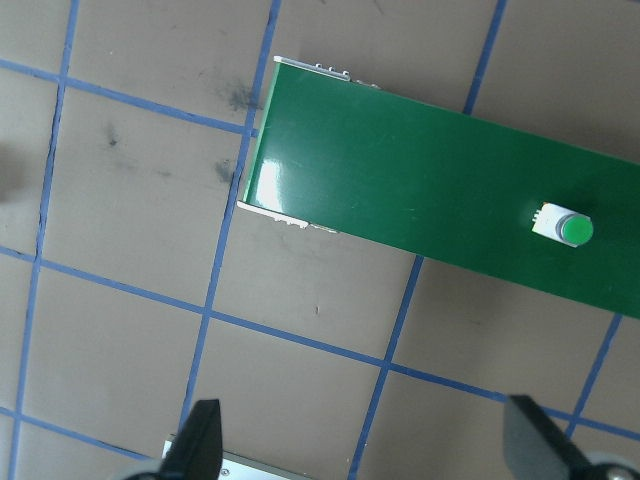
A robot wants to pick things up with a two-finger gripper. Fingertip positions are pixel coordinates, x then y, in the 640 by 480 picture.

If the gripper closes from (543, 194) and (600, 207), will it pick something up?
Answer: No

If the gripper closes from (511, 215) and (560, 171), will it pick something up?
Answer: No

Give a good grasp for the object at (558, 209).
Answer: [[562, 192], [563, 254]]

